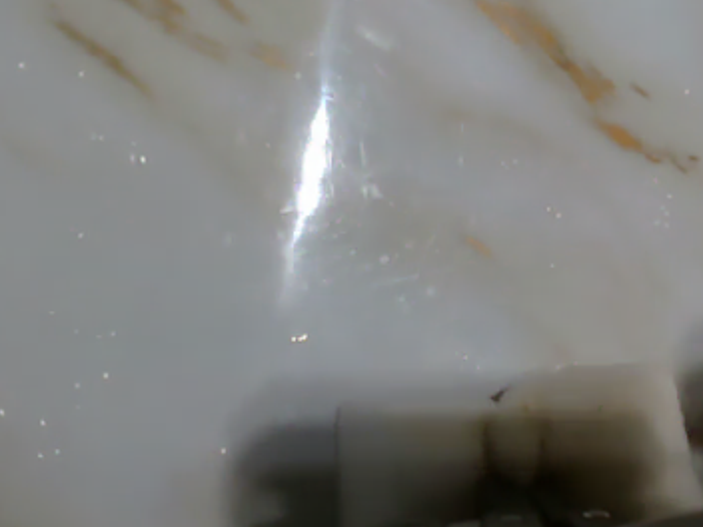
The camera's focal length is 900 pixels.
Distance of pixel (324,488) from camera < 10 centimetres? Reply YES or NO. NO
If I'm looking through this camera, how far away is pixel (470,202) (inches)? 9.1 inches
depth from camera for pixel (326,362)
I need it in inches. 9.0 inches
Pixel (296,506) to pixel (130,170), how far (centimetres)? 9.4 centimetres
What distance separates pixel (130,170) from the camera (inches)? 9.0 inches
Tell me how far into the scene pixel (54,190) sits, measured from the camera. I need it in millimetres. 229 millimetres
